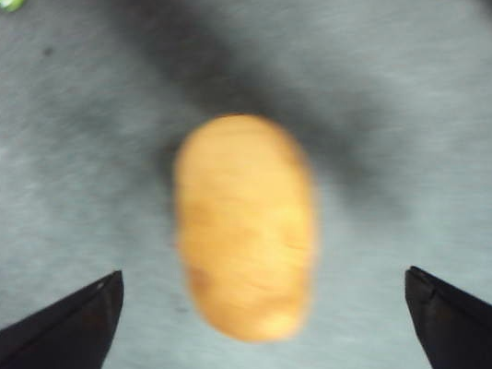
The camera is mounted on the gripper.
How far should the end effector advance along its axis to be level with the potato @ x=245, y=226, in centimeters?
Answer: 2.6 centimeters
